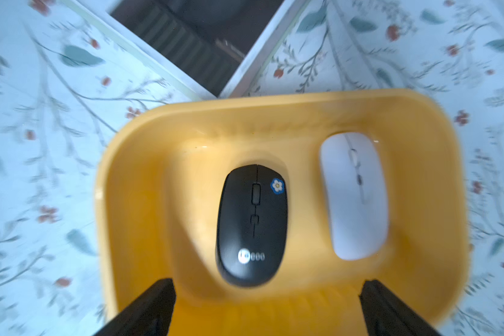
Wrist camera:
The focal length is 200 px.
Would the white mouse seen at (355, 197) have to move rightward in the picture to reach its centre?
No.

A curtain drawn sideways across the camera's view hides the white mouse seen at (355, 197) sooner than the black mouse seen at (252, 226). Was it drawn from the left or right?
Right.

